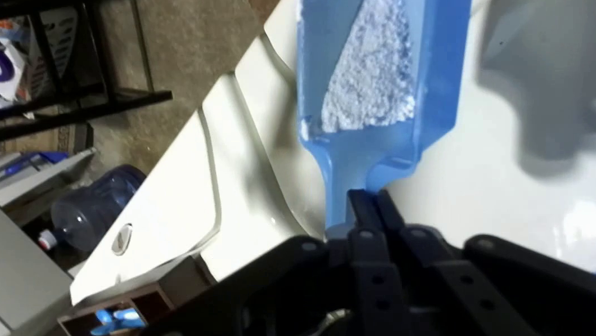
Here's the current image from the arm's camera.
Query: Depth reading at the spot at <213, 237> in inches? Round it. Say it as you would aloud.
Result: Eighteen inches
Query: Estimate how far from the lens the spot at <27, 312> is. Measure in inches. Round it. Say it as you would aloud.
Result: Fifty-four inches
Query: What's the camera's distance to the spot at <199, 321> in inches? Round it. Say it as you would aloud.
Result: Four inches
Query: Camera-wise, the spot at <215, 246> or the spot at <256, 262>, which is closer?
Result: The spot at <256, 262>
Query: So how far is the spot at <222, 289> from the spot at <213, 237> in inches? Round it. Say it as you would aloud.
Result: Fourteen inches
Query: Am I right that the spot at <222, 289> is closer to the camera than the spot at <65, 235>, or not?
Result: Yep
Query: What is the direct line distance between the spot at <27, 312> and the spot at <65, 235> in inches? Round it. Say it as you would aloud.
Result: Seventeen inches
